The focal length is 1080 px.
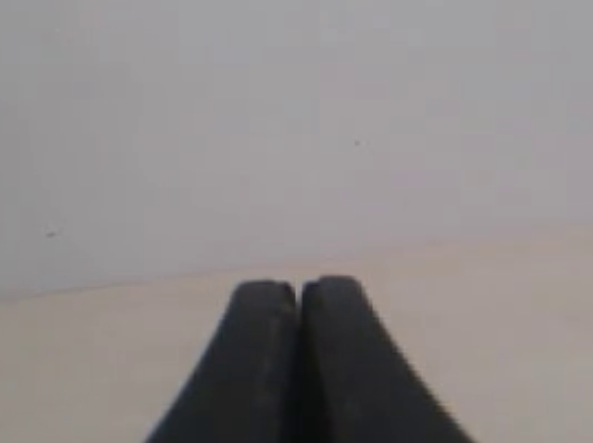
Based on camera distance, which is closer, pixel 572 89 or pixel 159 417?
pixel 159 417

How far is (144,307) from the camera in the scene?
2.273 ft

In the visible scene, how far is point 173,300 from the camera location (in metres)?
0.698

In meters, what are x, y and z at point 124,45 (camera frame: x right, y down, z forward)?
(-0.104, -0.106, 0.648)

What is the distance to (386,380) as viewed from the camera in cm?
9.6

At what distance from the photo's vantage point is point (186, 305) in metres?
0.690

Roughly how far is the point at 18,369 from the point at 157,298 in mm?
101

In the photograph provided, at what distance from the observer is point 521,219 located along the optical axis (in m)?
0.724

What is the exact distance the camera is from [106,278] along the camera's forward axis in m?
0.717

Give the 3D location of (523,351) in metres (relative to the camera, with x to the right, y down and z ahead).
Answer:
(0.121, 0.068, 0.601)

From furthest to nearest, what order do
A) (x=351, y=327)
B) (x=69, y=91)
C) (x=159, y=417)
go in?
(x=69, y=91) → (x=159, y=417) → (x=351, y=327)

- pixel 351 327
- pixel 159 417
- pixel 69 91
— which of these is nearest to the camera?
pixel 351 327

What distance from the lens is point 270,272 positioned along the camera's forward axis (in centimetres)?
71.9

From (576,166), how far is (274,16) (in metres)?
0.222

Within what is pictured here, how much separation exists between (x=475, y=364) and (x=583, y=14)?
9.02 inches

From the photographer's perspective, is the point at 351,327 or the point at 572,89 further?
the point at 572,89

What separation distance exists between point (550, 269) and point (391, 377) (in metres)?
0.604

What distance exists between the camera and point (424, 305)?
65.8 centimetres

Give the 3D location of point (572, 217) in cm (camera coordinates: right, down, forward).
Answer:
(18.1, -0.4, 72.7)

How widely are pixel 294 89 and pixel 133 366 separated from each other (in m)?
0.190

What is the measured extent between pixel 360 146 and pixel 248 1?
0.120m

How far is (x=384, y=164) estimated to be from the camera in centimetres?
69.7
